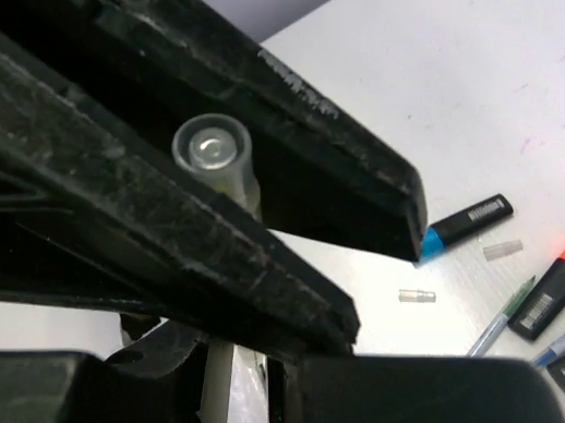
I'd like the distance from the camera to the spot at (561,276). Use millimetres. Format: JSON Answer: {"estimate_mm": 361}
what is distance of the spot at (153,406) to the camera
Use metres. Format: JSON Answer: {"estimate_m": 0.047}
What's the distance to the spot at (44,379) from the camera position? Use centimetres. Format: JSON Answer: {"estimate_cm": 3.1}
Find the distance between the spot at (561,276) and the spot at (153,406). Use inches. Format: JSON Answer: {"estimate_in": 15.8}
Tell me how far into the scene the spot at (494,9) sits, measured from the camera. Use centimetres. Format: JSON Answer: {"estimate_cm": 53.5}
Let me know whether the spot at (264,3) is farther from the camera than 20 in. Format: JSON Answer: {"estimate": true}
